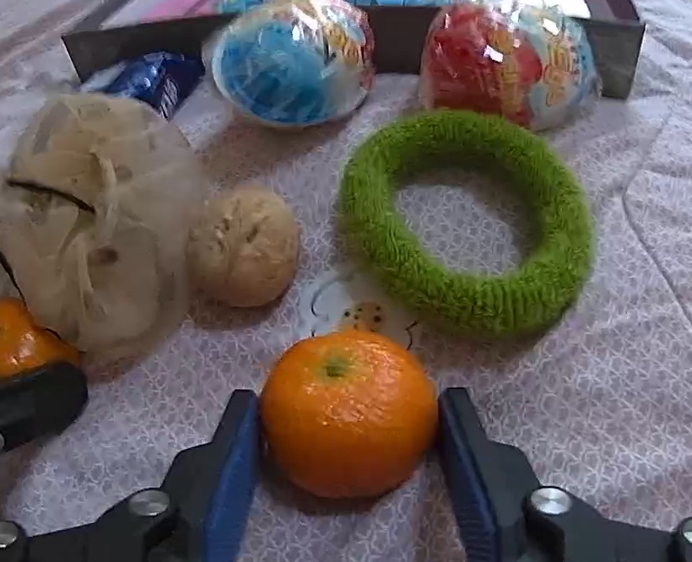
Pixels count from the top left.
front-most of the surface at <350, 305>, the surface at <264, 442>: The surface at <264, 442>.
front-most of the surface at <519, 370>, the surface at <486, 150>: The surface at <519, 370>.
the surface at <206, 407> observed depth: 13.2 cm.
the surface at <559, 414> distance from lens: 12.1 cm.
